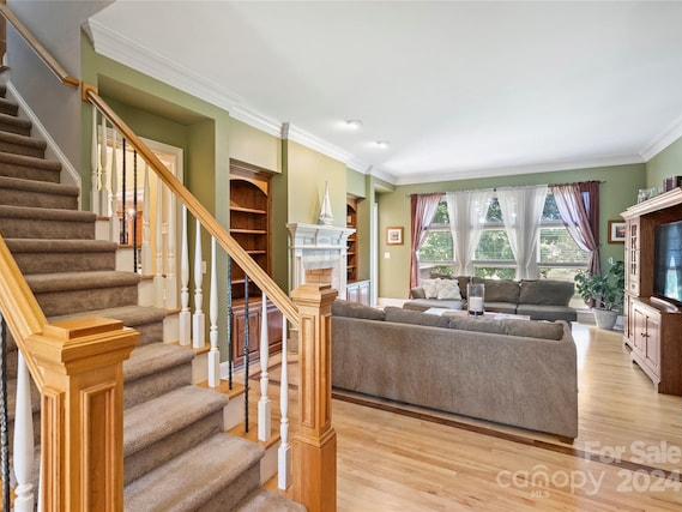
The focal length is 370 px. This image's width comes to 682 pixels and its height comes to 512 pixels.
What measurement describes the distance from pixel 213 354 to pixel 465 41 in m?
2.83

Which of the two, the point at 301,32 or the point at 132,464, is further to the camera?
the point at 301,32

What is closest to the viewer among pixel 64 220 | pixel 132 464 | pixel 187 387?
pixel 132 464

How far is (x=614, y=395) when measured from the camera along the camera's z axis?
3583mm

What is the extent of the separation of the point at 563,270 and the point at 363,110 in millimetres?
5001

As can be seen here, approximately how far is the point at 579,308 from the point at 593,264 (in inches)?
32.0

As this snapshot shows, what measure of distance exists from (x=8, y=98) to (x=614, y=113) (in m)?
6.21

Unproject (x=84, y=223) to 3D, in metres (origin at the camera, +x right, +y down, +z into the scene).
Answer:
(-1.79, -0.23, 2.53)

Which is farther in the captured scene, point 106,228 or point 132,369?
point 106,228

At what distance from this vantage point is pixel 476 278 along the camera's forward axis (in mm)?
6751

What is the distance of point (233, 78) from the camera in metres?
3.40

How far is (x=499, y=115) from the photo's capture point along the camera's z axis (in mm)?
4422

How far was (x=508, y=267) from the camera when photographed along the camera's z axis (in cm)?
728

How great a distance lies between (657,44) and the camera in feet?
9.73

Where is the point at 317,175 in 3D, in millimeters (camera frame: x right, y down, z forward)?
(-362, -1181, 5477)

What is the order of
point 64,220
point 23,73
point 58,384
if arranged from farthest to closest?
point 23,73 → point 64,220 → point 58,384

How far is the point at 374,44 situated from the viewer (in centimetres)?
286

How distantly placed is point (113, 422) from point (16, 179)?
241 cm

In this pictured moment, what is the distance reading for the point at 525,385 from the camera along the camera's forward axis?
9.26ft

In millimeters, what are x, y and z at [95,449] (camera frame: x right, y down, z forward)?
(-545, 427, 804)

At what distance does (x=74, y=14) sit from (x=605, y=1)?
11.8 ft

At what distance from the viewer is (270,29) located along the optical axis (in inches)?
105

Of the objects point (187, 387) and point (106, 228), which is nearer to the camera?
point (187, 387)
